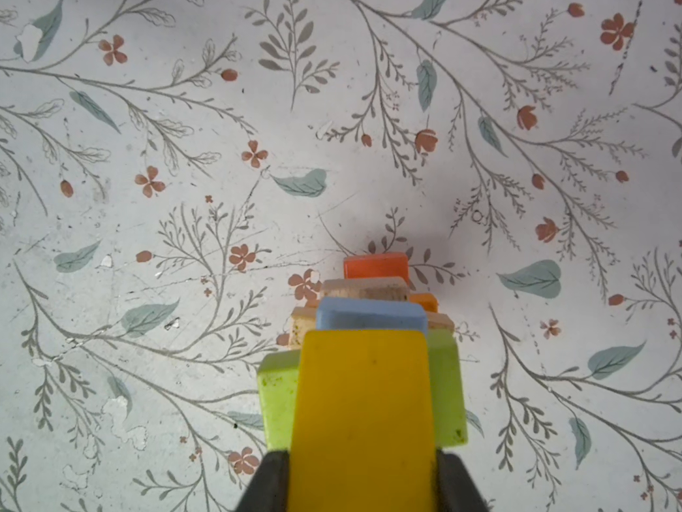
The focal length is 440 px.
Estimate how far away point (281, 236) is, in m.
0.228
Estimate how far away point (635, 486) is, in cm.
24.5
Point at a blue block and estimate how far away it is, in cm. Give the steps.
Position in the image: (343, 314)
Edges: (316, 313), (427, 317)
Size in pixels = sqrt((427 - 316)^2 + (317 - 313)^2) = 111 px
True size ≈ 2.9 cm
Distance = focal length * true size / size in pixels = 440 * 2.9 / 111 = 11.5 cm
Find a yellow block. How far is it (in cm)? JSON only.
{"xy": [361, 510], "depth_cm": 8.3}
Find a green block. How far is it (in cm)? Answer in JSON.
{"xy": [278, 371], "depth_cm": 12.7}
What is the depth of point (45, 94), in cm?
21.9
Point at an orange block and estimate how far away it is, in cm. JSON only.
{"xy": [395, 262], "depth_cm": 20.1}
